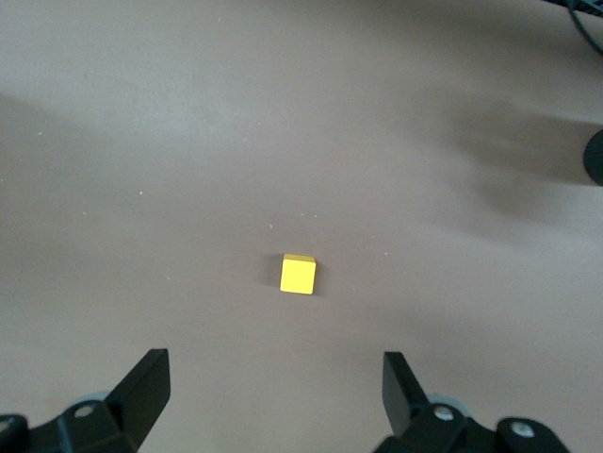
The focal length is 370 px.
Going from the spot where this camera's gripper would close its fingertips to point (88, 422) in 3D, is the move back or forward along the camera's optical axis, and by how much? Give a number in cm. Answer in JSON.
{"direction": "back", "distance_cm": 6.3}

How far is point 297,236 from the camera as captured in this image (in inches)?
23.58

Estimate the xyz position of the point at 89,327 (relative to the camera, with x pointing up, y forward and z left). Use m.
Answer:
(-0.171, 0.624, 0.371)

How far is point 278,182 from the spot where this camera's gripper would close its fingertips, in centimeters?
44.8

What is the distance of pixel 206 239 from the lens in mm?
603

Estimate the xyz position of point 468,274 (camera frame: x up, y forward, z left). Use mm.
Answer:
(-76, 599, -272)

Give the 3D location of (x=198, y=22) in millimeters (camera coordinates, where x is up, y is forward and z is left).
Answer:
(322, 567, 166)

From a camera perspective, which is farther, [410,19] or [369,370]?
[369,370]

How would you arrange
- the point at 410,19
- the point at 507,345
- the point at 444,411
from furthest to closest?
the point at 507,345, the point at 410,19, the point at 444,411

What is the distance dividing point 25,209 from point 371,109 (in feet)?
1.949

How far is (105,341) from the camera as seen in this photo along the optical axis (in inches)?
24.64

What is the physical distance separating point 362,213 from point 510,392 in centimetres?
40.0

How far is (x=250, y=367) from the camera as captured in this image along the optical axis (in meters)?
0.625

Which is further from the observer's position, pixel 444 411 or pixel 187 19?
pixel 187 19

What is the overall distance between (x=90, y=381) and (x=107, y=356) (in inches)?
2.27

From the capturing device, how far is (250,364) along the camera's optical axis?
0.624m

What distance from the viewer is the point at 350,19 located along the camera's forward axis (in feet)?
1.843

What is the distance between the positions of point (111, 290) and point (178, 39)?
426 millimetres

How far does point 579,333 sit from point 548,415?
152mm

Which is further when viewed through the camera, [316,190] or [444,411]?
[316,190]

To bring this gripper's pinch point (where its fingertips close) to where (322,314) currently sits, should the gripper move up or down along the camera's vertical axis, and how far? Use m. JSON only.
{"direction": "down", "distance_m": 0.086}

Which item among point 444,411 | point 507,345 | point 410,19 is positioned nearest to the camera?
point 444,411

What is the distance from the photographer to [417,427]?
100 millimetres

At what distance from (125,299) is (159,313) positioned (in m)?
0.062

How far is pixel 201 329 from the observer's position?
24.40 inches

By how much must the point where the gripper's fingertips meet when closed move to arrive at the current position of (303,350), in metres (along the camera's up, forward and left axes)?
(-0.149, 0.456, -0.011)

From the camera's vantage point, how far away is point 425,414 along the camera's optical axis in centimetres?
10.5
